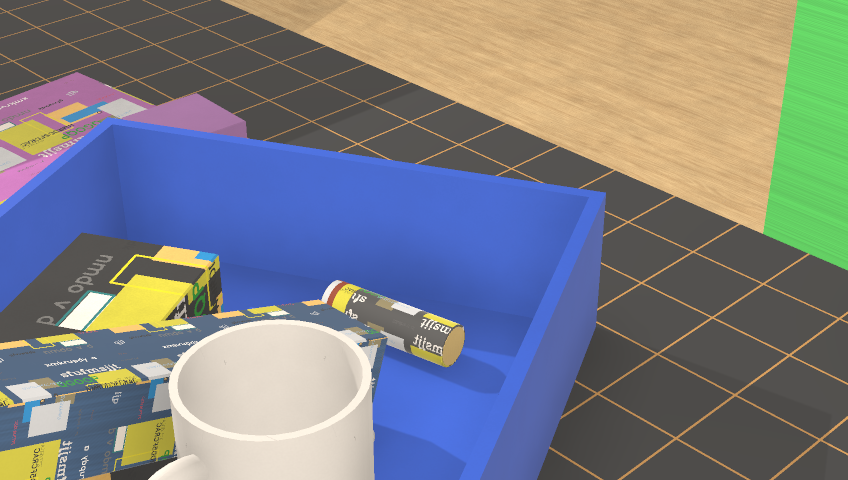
<question>How far off is the point at 405,172 from whoever took this picture?</question>
<answer>25.2 inches from the camera.</answer>
<question>what is distance of the point at 695,206 to the camera</question>
<answer>That's 29.9 inches.</answer>
<question>Please tell me the depth of the battery at 400,323 as seen from the camera.</question>
<answer>The battery at 400,323 sits about 24.5 inches away.</answer>
<question>Where along the depth axis is the point at 330,431, counting from the camera?</question>
<answer>Roughly 17.2 inches from the viewpoint.</answer>
<question>Depth to the point at 409,381, please.</question>
<answer>I'd say 24.2 inches.</answer>
<question>Compute the depth of the point at 171,162 in camera coordinates.</question>
<answer>Close to 26.8 inches.</answer>
<question>When you look at this picture and think about how far things are from the camera, which would you say is nearer, the point at 48,97 or the point at 732,9?</question>
<answer>That would be the point at 48,97.</answer>
<question>Any idea how far the battery at 400,323 is from the point at 171,162?</question>
<answer>Roughly 6.0 inches.</answer>
